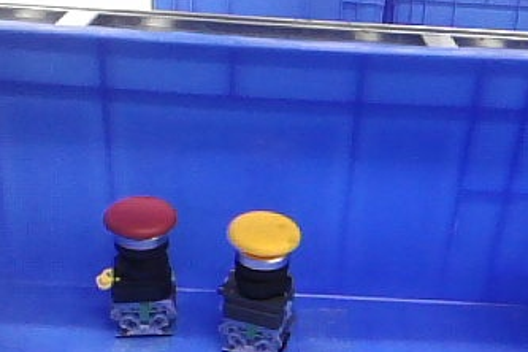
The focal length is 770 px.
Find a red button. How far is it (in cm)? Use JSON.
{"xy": [141, 221], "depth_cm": 40.5}
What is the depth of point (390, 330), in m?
0.45
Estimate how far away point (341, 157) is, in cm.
43.3
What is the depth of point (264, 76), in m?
0.41
